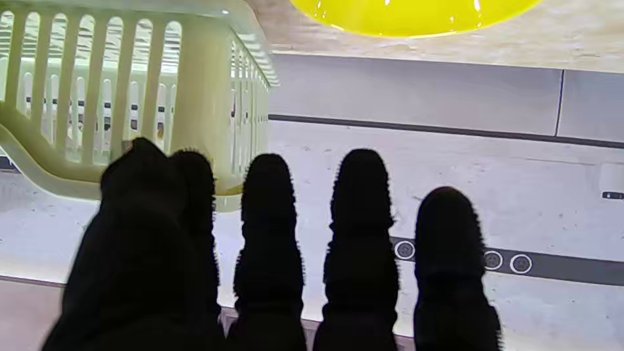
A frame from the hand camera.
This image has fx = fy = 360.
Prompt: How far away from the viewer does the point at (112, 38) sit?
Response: 24.0 cm.

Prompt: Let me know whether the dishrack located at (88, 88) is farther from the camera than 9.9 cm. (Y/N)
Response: Y.

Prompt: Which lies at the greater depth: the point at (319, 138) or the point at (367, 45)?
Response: The point at (319, 138).

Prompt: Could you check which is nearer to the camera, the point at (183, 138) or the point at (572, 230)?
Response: The point at (183, 138).

